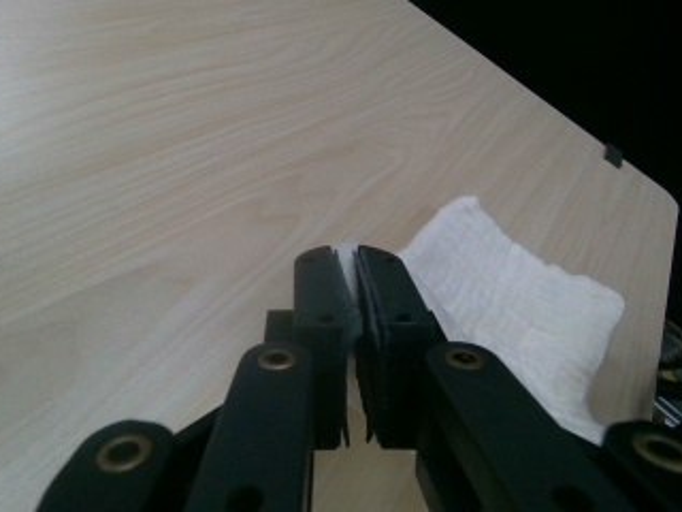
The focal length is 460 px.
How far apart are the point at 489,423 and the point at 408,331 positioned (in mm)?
23

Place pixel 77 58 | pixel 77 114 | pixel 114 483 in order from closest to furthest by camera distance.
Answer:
pixel 114 483 < pixel 77 114 < pixel 77 58

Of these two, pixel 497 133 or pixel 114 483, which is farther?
pixel 497 133

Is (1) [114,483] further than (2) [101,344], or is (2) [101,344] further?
(2) [101,344]

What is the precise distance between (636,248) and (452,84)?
0.234 metres

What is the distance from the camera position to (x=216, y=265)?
22.9cm

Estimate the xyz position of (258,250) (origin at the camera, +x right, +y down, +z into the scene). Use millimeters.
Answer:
(-45, -3, 247)

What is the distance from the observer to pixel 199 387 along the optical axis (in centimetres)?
18.9

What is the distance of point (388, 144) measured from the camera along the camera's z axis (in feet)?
1.210

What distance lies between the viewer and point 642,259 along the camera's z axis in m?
0.425

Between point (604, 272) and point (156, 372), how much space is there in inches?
13.74

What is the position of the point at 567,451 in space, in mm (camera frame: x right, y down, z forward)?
(25, 22, 54)

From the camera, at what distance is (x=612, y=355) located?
1.053ft

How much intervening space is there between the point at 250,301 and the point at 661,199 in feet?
1.641

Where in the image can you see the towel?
(516, 310)

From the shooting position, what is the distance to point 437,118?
43.1cm

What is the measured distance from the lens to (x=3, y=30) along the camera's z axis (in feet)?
0.866

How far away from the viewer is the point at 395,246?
0.974 ft
